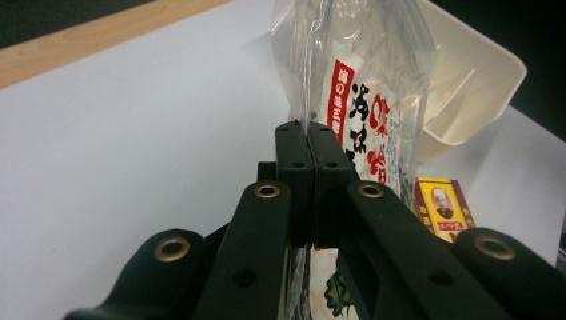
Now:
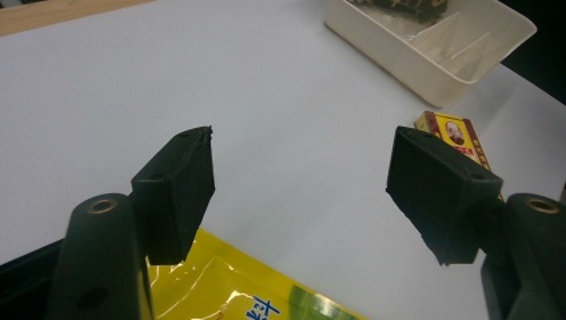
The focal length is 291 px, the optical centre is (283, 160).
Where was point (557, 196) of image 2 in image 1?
[553, 260]
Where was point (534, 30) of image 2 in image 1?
[524, 72]
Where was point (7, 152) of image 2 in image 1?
out of view
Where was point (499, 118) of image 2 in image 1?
[488, 163]
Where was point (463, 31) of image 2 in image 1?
[446, 65]
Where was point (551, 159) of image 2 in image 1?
[545, 210]
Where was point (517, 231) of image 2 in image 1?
on the gripper
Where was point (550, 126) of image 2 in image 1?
[541, 165]
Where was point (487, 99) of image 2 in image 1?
[474, 139]
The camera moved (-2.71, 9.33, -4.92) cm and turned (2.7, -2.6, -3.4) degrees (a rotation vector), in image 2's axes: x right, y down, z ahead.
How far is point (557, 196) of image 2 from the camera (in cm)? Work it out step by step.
Same point in image 1: (553, 260)
Lens distortion: small
With the camera's turn undone = (553, 260) rotated by (-2.7, 2.6, 3.4) degrees = (577, 298)
Disparity in y = 298 − 196 = 102 px
Pixels from centre = 298 − 160 = 138 px
Depth = (focal length × move down − pixels from centre × move ahead) ÷ disparity = (291 × 9.33 − 138 × (-4.92)) ÷ 102 = (2715.03 − (-678.96)) ÷ 102 = 3393.99 ÷ 102 = 33.3 cm
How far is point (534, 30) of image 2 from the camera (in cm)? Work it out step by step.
Same point in image 1: (524, 72)
Lens distortion: small
With the camera's turn undone = (524, 72) rotated by (-2.7, 2.6, 3.4) degrees = (549, 99)
Disparity in y = 99 − 30 = 69 px
Pixels from centre = 99 − 160 = -61 px
Depth = (focal length × move down − pixels from centre × move ahead) ÷ disparity = (291 × 9.33 − (-61) × (-4.92)) ÷ 69 = (2715.03 − 300.12) ÷ 69 = 2414.91 ÷ 69 = 35.0 cm
